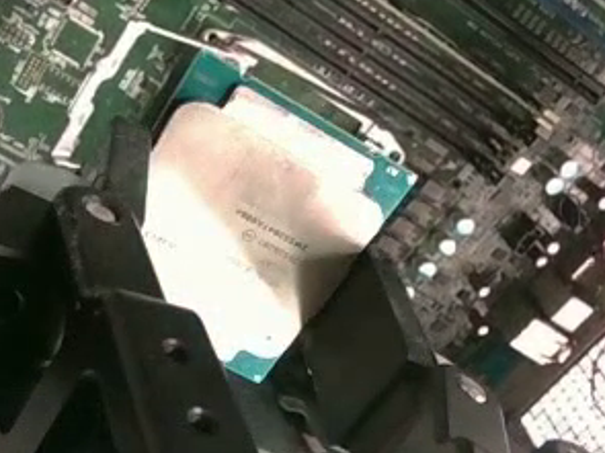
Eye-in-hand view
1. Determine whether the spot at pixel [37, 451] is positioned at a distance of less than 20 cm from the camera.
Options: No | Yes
Yes
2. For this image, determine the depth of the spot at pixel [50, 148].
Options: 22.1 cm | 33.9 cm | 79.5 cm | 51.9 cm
33.9 cm
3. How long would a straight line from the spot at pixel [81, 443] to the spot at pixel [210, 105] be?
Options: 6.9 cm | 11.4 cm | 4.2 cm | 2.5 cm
6.9 cm
